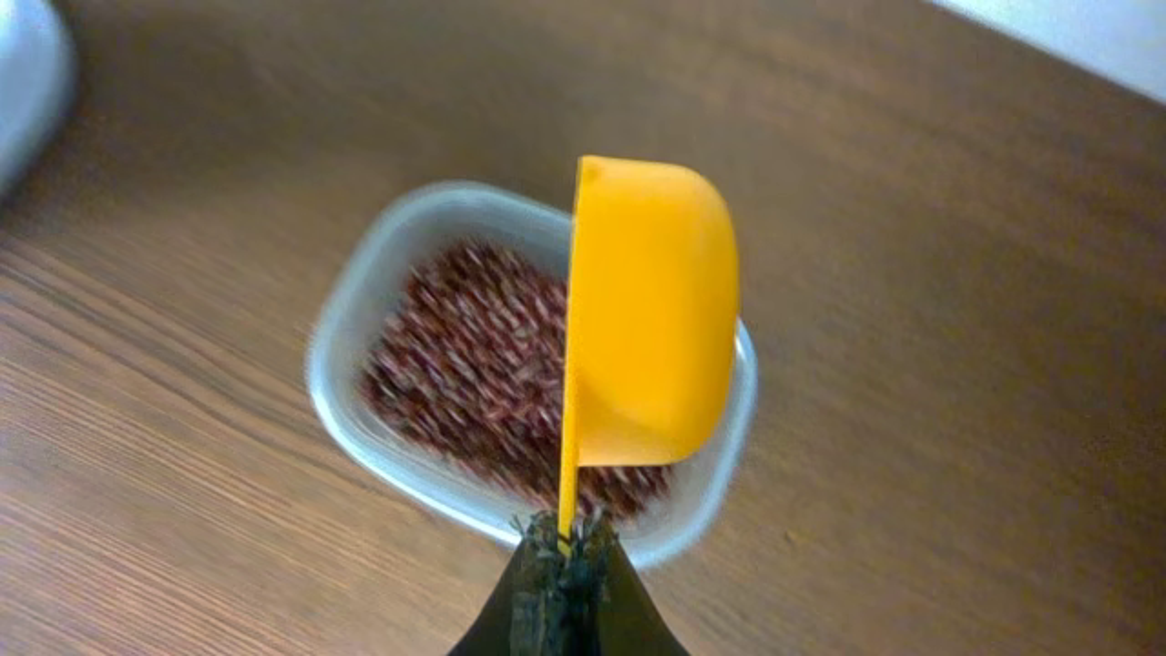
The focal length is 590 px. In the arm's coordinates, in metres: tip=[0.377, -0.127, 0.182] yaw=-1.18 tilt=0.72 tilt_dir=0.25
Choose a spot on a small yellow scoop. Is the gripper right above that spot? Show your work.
Small yellow scoop: pixel (653, 246)
Where the gripper would land: (525, 515)
Gap right in the picture ~ 0.011 m
Gap up in the picture ~ 0.048 m
Picture right, in the arm's axes = (cos(yaw), sin(yaw)) = (cos(-1.18), sin(-1.18)) = (0.381, -0.925)
Picture up, in the arm's axes = (-sin(yaw), cos(yaw)) = (0.925, 0.381)
Move = gap right * picture right + gap up * picture up = 0.011 * (0.381, -0.925) + 0.048 * (0.925, 0.381) = (0.049, 0.008) m
New position = tip + move = (0.377, -0.127) + (0.049, 0.008) = (0.426, -0.119) m
Length of the move = sqrt(0.049**2 + 0.008**2) = 0.050 m
Lined up (within 0.02 m)? 0.050 >= 0.02, so no
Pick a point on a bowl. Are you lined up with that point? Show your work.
Bowl: pixel (450, 212)
Where the gripper would land: (525, 515)
Gap right in the picture ~ -0.037 m
Gap up in the picture ~ 0.117 m
Picture right, in the arm's axes = (cos(yaw), sin(yaw)) = (cos(-1.18), sin(-1.18)) = (0.381, -0.925)
Picture up, in the arm's axes = (-sin(yaw), cos(yaw)) = (0.925, 0.381)
Move = gap right * picture right + gap up * picture up = -0.037 * (0.381, -0.925) + 0.117 * (0.925, 0.381) = (0.094, 0.079) m
New position = tip + move = (0.377, -0.127) + (0.094, 0.079) = (0.471, -0.048) m
Length of the move = sqrt(0.094**2 + 0.079**2) = 0.123 m
Lined up (within 0.02 m)? 0.123 >= 0.02, so no
